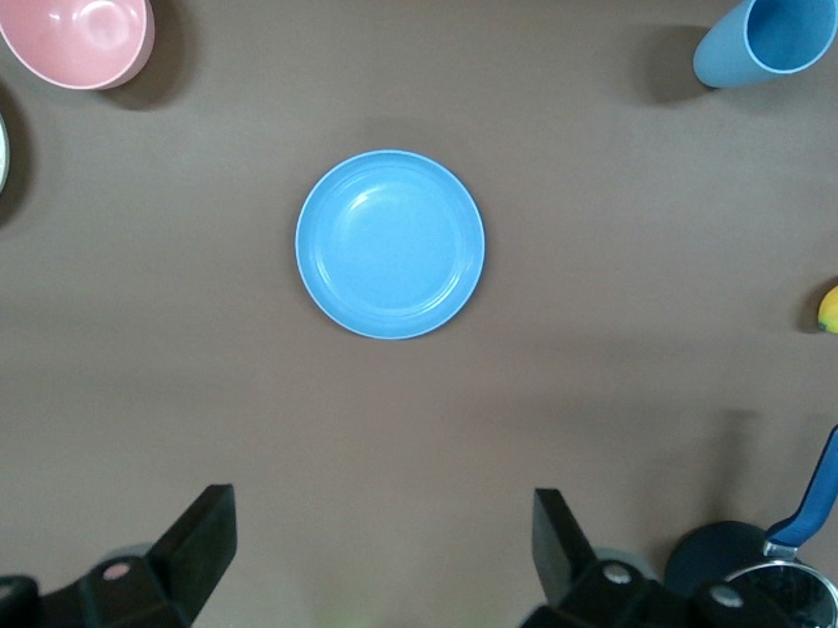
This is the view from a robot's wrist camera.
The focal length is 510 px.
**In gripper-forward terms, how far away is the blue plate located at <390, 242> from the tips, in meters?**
0.399 meters along the approach axis.

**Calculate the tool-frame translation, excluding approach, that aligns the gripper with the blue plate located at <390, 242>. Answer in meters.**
You'd move 0.020 meters left and 0.094 meters up.

